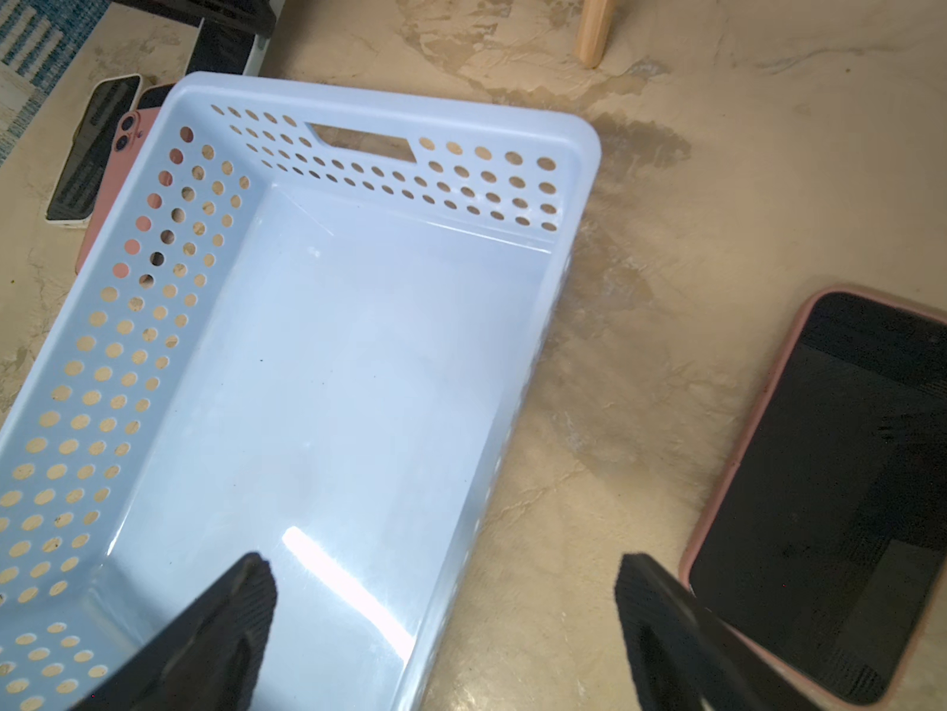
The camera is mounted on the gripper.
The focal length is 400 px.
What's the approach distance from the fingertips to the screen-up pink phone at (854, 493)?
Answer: 65 millimeters.
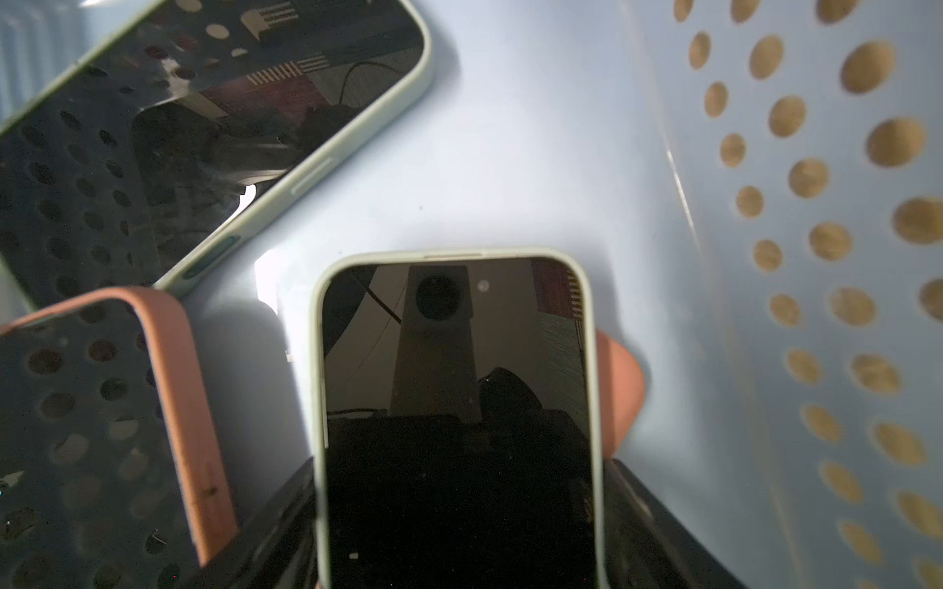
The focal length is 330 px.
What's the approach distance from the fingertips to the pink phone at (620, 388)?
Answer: 10 millimeters.
